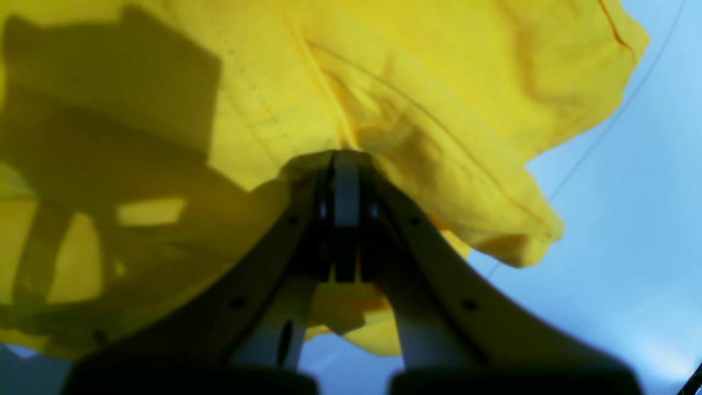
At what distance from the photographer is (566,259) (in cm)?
18.8

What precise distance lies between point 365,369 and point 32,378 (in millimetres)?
149

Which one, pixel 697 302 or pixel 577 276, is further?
pixel 697 302

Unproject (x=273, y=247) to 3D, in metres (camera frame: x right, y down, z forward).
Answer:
(-0.019, 0.012, 0.073)

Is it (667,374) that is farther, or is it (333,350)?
(667,374)

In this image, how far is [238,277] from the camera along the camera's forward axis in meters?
0.064

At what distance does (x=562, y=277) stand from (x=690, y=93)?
0.122 meters

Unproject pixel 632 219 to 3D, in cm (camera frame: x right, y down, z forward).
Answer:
(18.1, 1.4, 19.2)

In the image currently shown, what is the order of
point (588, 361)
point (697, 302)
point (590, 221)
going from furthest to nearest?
point (697, 302) > point (590, 221) > point (588, 361)

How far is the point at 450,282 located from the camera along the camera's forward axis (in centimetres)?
6.2

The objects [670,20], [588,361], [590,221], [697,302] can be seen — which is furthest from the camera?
[697,302]

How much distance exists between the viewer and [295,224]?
8.1 cm

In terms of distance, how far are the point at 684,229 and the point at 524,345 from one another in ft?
0.922

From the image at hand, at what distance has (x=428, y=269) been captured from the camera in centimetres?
6.5

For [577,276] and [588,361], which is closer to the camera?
[588,361]

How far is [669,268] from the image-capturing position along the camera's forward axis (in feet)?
0.808

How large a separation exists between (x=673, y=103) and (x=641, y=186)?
0.050m

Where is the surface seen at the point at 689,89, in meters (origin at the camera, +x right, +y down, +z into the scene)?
(0.174, -0.056, 0.152)

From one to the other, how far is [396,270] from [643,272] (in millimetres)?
268

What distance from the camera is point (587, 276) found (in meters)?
0.206

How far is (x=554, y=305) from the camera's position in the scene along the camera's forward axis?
0.691 ft

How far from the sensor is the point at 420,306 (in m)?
0.066

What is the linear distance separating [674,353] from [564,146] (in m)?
0.447
